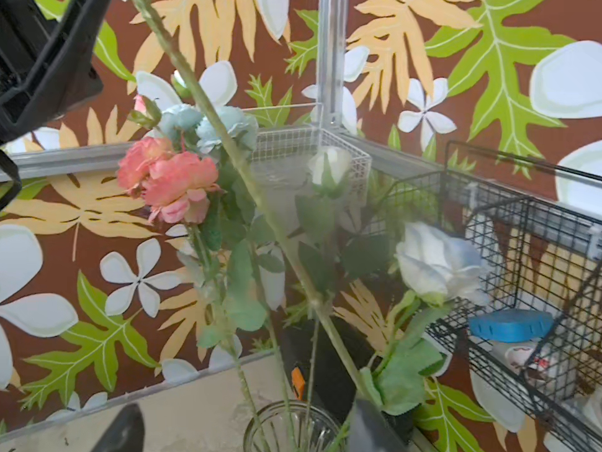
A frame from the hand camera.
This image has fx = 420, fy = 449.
| forward TCP travel left to the pink rose at (x=152, y=148) | 32.6 centimeters |
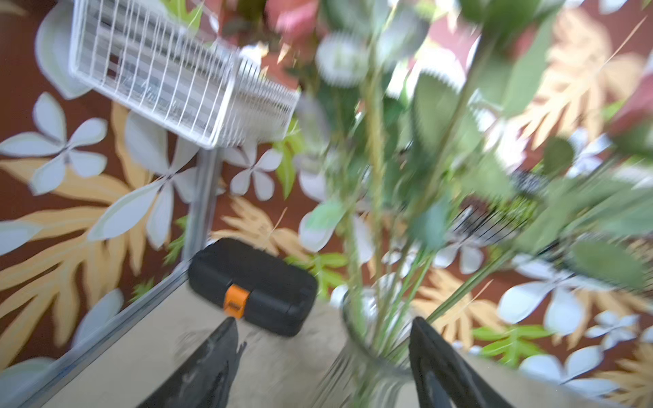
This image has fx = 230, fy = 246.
| forward TCP travel left to the black case at (x=282, y=288) | 25.6 centimeters |
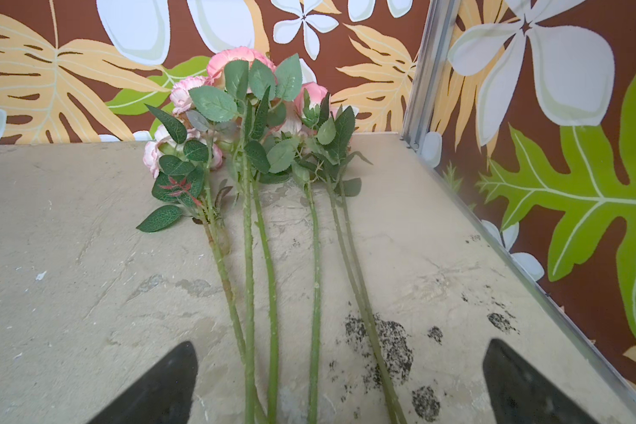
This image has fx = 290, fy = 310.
| forward TCP travel left to the pink rose at (x=315, y=90) | 34.3 centimeters |
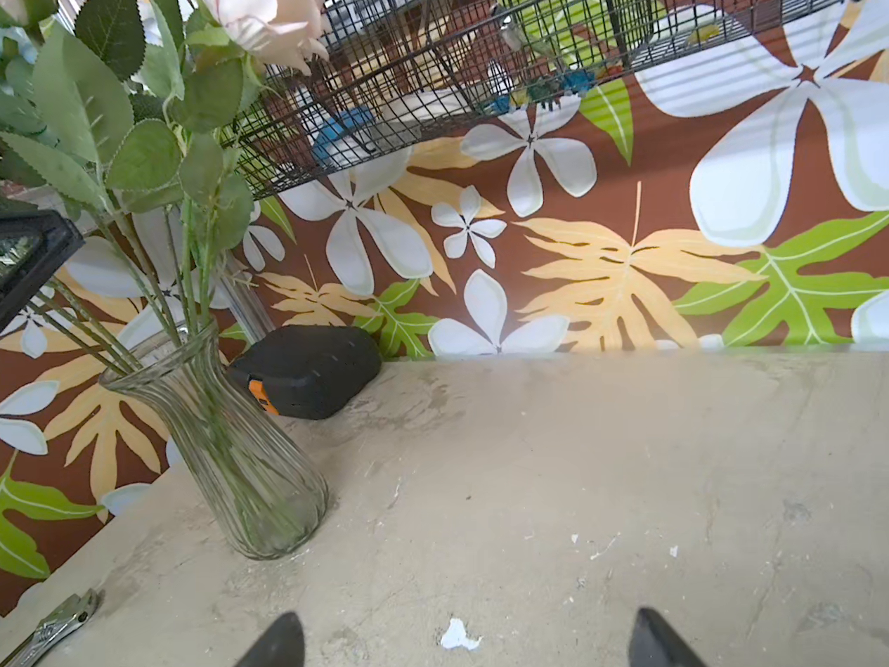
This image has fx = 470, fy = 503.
| forward TCP travel left to the vase at (x=266, y=495) | 27.5 centimeters |
